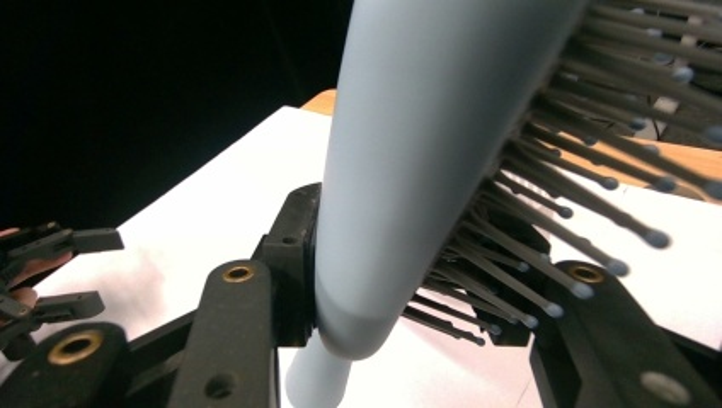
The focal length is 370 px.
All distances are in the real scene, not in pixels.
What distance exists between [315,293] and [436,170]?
0.139 feet

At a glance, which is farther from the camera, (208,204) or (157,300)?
(208,204)

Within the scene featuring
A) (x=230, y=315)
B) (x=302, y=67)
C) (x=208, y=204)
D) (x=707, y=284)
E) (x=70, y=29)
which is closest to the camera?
(x=230, y=315)

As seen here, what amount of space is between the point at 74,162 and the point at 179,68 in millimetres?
394

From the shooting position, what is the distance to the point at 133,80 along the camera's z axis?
3.385 feet

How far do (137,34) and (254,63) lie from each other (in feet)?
1.273

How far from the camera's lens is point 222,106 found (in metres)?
1.251

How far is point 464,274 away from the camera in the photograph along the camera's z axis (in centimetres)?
7.7

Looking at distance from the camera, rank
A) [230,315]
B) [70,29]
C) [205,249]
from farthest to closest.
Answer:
[70,29] → [205,249] → [230,315]

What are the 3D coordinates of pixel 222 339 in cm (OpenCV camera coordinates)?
(-2.1, 2.1, 5.7)

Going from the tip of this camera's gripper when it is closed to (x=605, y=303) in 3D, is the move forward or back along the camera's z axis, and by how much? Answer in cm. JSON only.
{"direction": "back", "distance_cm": 4.9}

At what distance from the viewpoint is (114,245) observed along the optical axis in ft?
1.188

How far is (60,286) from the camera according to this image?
448 millimetres

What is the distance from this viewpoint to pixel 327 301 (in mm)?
76

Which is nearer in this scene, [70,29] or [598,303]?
[598,303]

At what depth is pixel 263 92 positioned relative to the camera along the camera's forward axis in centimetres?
136.8

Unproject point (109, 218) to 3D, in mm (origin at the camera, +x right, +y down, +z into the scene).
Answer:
(-717, 43, 1053)

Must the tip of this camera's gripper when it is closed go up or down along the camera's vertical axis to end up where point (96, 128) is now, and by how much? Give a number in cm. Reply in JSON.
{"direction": "up", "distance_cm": 21.0}

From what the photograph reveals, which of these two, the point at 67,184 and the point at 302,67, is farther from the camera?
the point at 302,67

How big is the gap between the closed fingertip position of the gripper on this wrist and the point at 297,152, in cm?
42.9

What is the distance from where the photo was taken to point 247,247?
0.408 m

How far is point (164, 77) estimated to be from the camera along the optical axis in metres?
1.089

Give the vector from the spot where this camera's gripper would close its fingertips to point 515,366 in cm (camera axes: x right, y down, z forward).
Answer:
(9.6, 10.4, 13.6)

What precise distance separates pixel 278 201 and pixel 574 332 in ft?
1.363

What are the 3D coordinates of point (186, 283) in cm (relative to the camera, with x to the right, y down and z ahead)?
(-18.6, 8.5, 39.4)

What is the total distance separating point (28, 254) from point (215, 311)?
37.4cm

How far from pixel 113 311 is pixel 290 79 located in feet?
3.986
